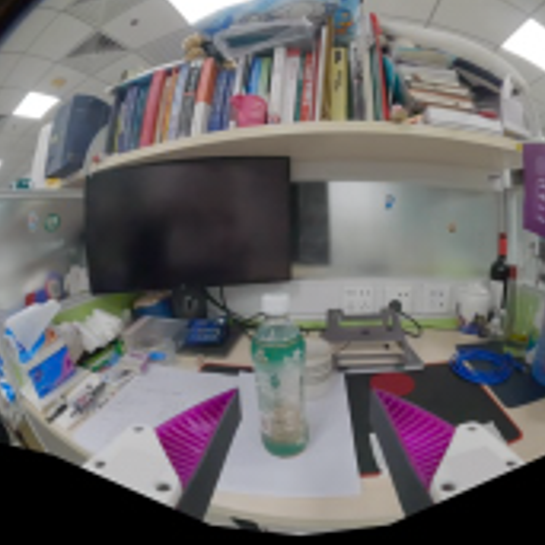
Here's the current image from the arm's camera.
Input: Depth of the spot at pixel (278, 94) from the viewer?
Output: 493 millimetres.
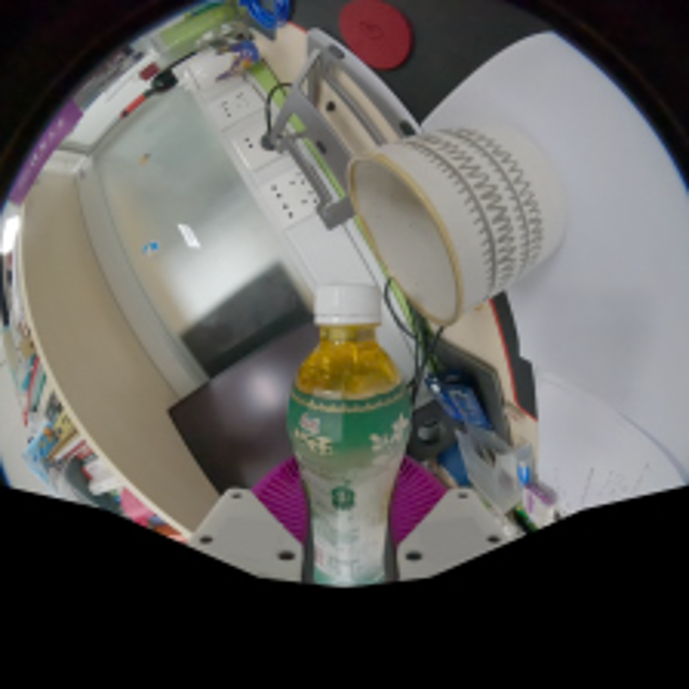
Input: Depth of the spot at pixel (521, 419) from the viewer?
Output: 272 millimetres.
